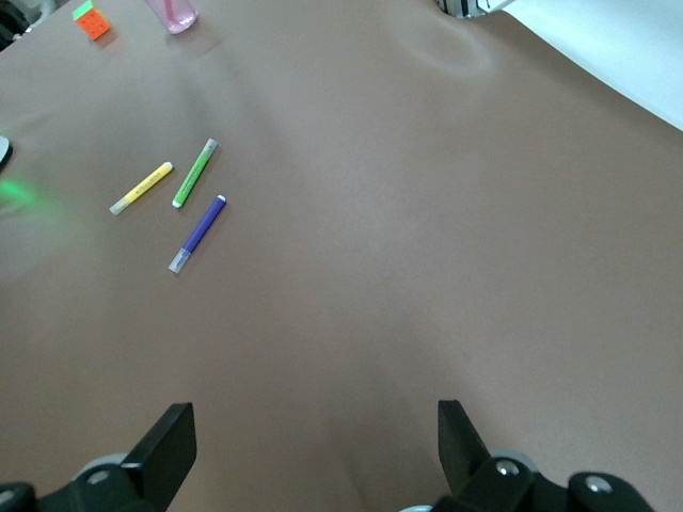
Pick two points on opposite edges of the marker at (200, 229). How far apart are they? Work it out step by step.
True size ≈ 13.0 cm
Opposite edges: (173, 270), (223, 197)
Size in the image = √((223 - 173)² + (270 - 197)²) = 88 px
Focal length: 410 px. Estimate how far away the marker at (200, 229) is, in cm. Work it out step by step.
Depth = focal length × true size / size in the image = 410 × 13.0 / 88 = 60.6 cm
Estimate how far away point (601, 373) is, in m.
0.355
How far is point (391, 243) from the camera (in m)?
0.491
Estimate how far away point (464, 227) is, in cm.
46.5
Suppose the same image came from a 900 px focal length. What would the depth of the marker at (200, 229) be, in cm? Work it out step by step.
Depth = focal length × true size / size in the image = 900 × 13.0 / 88 = 133.0 cm
